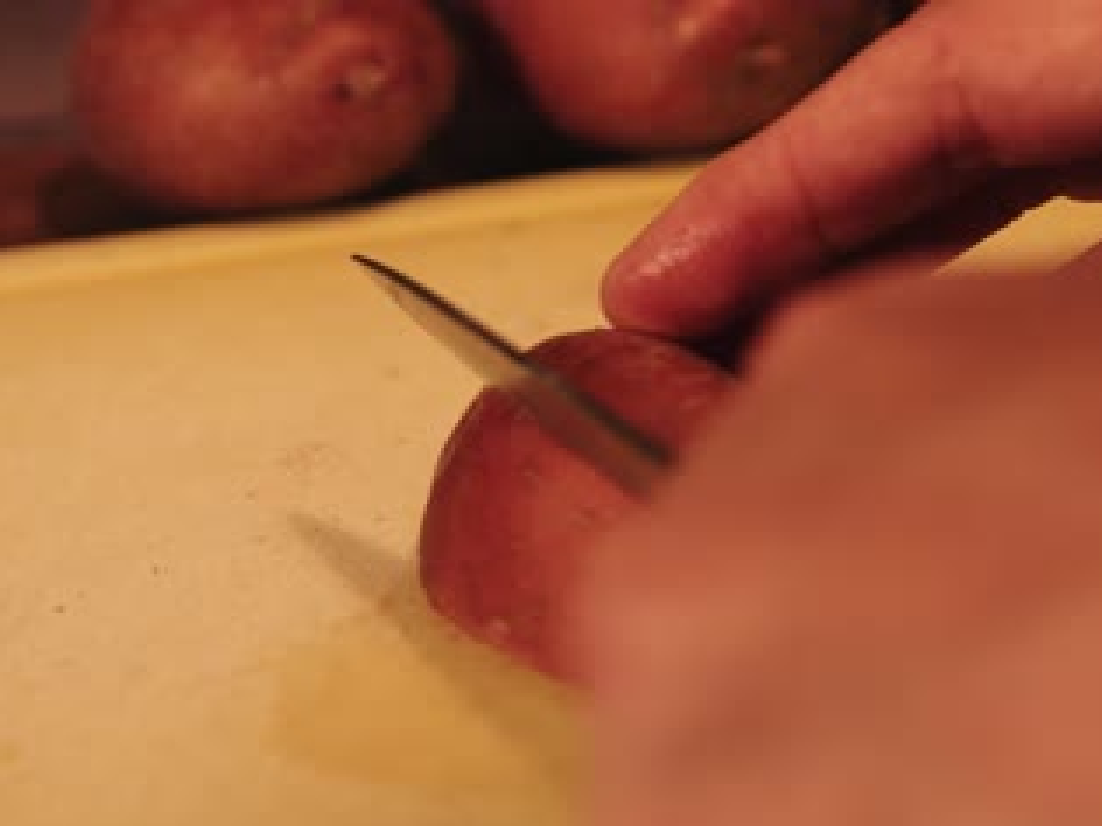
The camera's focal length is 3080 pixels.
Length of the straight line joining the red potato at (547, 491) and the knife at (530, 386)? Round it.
1 in
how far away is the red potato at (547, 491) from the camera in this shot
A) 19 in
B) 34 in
A
